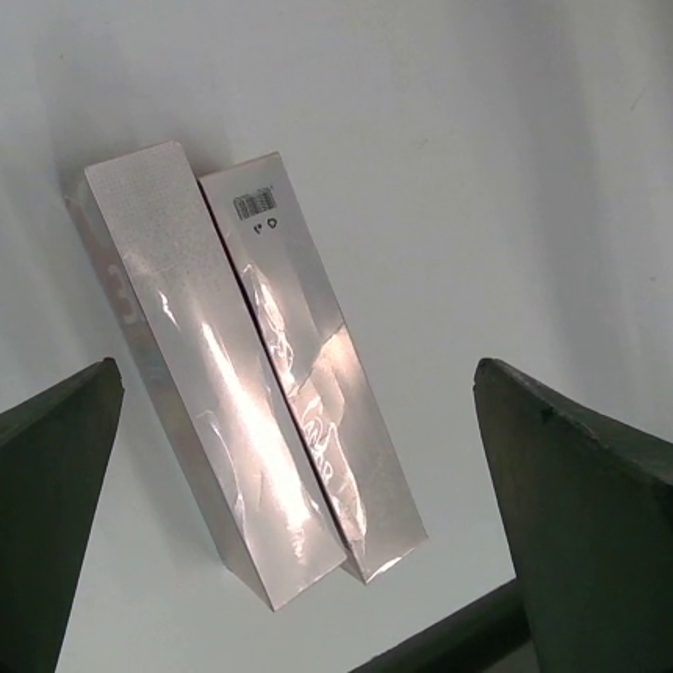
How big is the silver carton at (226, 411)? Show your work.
Physical size: about 19.4 cm
Edges: (117, 158), (302, 588)
Size in pixels = sqrt((302 - 117)^2 + (588 - 158)^2) = 468 px
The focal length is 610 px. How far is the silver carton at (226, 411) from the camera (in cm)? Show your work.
Depth = focal length * physical size / size in pixels = 610 * 19.4 / 468 = 25.3 cm
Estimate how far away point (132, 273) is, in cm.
23.5
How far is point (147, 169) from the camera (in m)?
0.24
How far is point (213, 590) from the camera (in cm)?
30.4
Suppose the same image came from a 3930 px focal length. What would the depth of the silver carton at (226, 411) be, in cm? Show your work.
Depth = focal length * physical size / size in pixels = 3930 * 19.4 / 468 = 162.9 cm
